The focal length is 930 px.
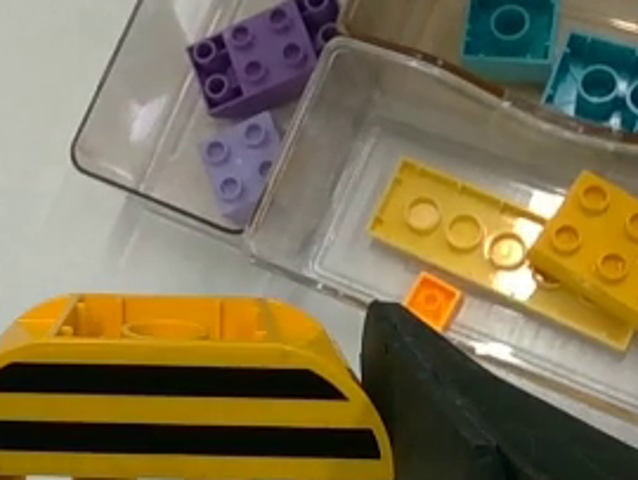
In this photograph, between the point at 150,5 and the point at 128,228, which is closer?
the point at 150,5

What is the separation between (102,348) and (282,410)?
0.082 ft

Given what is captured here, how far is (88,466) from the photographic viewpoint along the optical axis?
0.396ft

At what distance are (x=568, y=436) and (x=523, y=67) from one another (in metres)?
0.26

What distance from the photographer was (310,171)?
1.075 feet

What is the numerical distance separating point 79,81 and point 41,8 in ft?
0.14

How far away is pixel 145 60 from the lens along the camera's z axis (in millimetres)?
353

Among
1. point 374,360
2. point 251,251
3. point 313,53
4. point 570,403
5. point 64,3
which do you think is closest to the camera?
point 374,360

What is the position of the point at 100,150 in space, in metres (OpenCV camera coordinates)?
(-0.085, -0.035, 0.349)

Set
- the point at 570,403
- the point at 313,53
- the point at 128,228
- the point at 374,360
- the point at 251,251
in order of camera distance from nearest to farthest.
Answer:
1. the point at 374,360
2. the point at 251,251
3. the point at 570,403
4. the point at 313,53
5. the point at 128,228

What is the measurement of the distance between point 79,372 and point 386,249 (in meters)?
0.24

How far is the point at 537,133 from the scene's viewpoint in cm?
31.1

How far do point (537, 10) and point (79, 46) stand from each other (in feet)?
0.63

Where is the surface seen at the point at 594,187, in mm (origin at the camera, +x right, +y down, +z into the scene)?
(87, -17, 309)

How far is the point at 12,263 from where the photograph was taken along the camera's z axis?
1.264 feet

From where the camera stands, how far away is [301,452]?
0.12 metres

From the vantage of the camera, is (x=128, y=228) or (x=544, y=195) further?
(x=128, y=228)

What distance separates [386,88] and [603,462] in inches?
10.27

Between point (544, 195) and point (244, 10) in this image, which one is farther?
point (244, 10)

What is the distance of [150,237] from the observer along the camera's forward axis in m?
0.38

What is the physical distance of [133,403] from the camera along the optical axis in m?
0.12

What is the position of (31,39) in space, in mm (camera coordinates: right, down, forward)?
(-131, -92, 406)

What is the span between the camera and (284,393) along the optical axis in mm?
123
